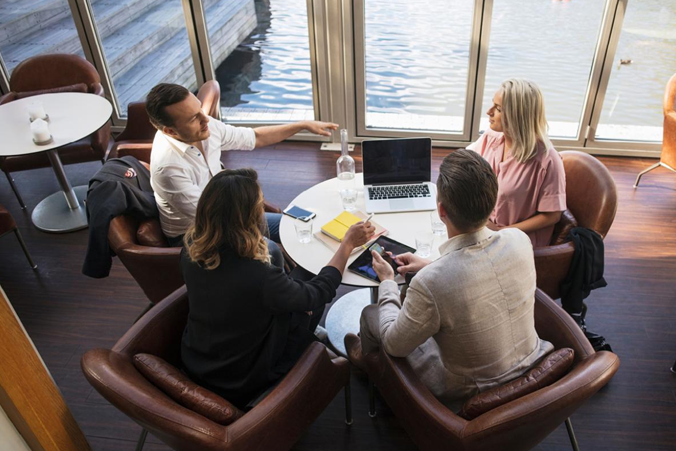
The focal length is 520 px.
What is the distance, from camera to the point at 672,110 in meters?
3.54

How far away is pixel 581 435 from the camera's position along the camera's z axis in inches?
89.7

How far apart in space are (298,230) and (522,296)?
3.55 ft

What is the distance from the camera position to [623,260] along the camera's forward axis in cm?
326

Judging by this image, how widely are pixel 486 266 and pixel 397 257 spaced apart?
573 millimetres

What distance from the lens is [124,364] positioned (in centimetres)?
171

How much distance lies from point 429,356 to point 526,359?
342mm

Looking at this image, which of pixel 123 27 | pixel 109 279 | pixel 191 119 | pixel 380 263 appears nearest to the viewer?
pixel 380 263

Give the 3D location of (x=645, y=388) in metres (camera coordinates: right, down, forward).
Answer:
(1.48, 0.78, 2.48)

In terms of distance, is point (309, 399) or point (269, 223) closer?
point (309, 399)

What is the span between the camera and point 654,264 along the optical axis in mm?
3221

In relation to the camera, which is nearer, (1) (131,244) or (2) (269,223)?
(1) (131,244)

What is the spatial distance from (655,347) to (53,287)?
3.49 m

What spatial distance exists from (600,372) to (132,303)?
2555 millimetres

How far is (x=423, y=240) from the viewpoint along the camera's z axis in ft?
7.50

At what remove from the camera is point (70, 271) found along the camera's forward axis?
11.1ft

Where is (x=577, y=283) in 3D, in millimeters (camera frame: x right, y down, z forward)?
(1059, 257, 2286)

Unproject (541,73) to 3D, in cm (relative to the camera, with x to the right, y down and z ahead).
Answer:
(164, -122, 416)

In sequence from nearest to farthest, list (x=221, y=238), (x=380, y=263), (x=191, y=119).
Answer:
(x=221, y=238) → (x=380, y=263) → (x=191, y=119)

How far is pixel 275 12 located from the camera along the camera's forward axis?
4299 mm

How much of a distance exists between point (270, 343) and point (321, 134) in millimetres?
1461

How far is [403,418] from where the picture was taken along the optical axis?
188 cm

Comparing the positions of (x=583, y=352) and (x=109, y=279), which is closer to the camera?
(x=583, y=352)
